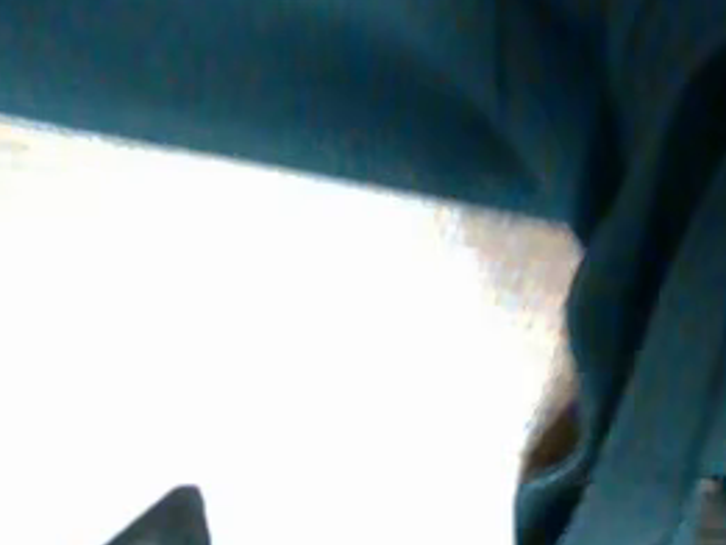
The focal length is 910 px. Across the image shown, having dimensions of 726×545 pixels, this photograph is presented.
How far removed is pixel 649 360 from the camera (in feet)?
0.54

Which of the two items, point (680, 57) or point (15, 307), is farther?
point (15, 307)

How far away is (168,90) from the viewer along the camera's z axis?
0.17 meters

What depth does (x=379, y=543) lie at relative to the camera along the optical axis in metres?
0.18

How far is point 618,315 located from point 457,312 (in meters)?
0.03

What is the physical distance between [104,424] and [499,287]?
0.271ft

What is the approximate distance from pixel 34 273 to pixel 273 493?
0.208ft

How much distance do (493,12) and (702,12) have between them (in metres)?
0.04

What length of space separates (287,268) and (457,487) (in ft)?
0.18

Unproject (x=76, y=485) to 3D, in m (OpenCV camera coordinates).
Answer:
(-0.057, 0.042, 0.189)

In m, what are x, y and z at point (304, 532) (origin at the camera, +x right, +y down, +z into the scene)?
(-0.011, 0.052, 0.185)

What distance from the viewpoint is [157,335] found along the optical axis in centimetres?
18.1

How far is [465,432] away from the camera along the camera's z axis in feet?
0.58

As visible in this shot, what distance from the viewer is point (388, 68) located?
0.551 feet

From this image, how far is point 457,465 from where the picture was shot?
7.07 inches

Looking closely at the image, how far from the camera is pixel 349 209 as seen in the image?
0.17 m

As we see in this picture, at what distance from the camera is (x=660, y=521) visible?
171mm

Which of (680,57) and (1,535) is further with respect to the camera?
(1,535)

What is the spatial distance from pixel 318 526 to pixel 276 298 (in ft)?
0.15

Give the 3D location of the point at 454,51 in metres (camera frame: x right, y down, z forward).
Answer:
(0.017, -0.041, 0.166)
